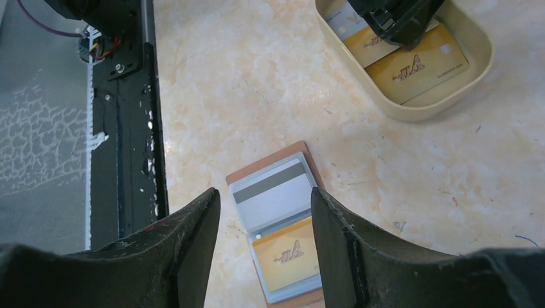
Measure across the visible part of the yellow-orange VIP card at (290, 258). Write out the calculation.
True size ≈ 5.3 cm
Edges: (280, 230), (299, 281)
Size in the image = sqrt((299 - 280)^2 + (281 - 230)^2) = 54 px
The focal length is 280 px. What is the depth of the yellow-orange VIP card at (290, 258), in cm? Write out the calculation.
Depth = focal length * true size / size in the image = 280 * 5.3 / 54 = 27.5 cm
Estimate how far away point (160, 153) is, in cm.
39.9
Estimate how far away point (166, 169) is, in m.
0.378
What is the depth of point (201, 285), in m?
0.109
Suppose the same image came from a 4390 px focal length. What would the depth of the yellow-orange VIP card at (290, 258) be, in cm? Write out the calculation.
Depth = focal length * true size / size in the image = 4390 * 5.3 / 54 = 430.9 cm
